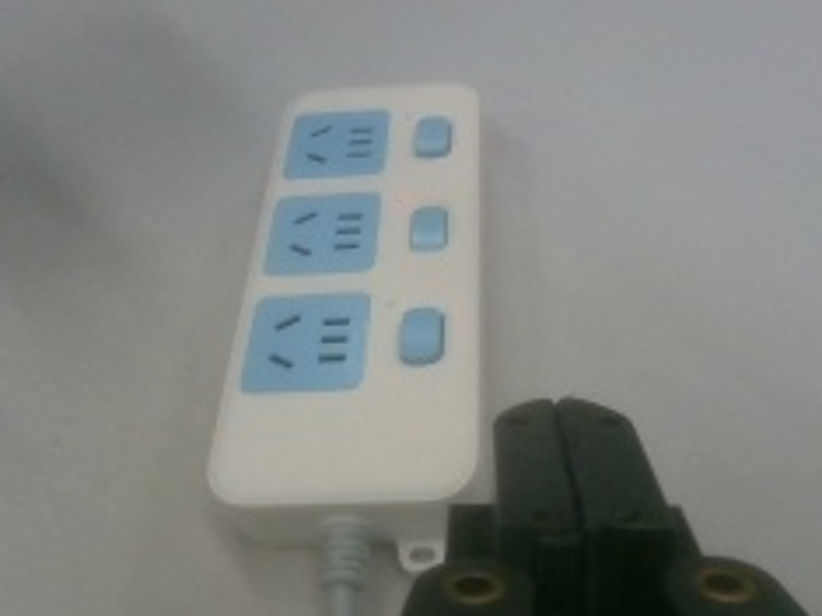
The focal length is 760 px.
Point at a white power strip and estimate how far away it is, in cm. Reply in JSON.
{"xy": [348, 442], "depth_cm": 19.7}
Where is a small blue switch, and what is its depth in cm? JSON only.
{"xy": [435, 131], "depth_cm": 25.5}
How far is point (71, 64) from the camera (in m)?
0.34
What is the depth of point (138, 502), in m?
0.22
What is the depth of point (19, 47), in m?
0.35
